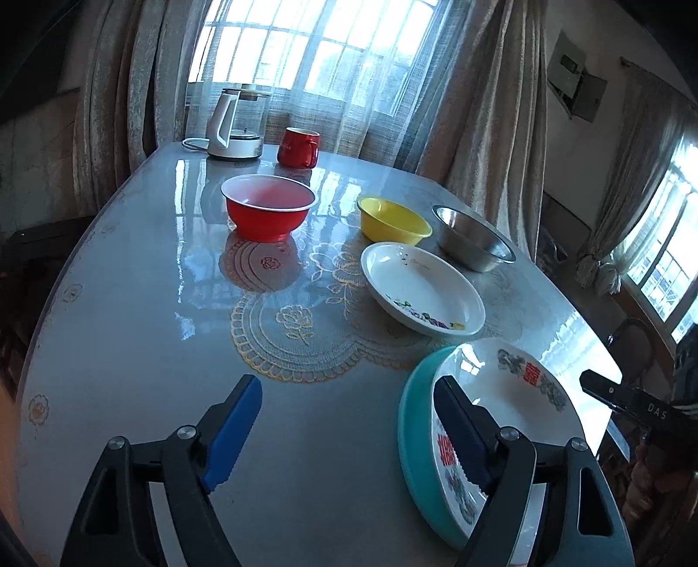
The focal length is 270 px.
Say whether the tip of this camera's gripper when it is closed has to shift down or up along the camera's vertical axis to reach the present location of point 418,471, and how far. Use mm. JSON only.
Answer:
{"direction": "down", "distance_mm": 65}

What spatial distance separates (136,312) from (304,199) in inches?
9.17

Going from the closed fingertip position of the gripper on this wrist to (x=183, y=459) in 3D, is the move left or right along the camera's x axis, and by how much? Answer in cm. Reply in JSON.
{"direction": "left", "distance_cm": 4.6}

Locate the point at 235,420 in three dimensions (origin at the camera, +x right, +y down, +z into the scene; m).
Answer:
(-0.039, 0.041, 0.082)

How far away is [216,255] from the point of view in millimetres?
254

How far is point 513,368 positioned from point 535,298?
0.33 m

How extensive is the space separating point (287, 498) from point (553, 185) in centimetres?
270.6

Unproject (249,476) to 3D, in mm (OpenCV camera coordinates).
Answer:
(-56, 100, 124)

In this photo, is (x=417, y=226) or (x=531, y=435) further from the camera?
(x=417, y=226)

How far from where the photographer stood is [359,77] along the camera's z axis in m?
0.77

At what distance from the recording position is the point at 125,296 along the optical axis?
7.03 inches

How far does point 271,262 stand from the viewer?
0.27 metres

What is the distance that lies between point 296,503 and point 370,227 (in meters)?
0.32

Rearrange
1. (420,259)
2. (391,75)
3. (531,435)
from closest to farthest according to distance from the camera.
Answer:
1. (531,435)
2. (420,259)
3. (391,75)

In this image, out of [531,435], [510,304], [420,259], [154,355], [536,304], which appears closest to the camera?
[154,355]

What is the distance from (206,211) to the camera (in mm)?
311

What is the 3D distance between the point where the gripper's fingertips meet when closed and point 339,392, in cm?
6.3

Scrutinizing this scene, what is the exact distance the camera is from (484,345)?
212 millimetres

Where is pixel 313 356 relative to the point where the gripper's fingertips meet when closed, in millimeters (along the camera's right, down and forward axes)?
(-25, 6, 72)

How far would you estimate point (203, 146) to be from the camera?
0.51 m

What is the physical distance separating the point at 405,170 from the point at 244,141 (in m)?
0.88

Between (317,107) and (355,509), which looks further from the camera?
(317,107)

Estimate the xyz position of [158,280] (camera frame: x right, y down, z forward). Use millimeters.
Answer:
(-175, -22, 205)

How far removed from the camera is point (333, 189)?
1.623ft

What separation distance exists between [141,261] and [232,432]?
23.3 cm

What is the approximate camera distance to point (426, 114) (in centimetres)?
93.6

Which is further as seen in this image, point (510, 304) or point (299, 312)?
point (510, 304)
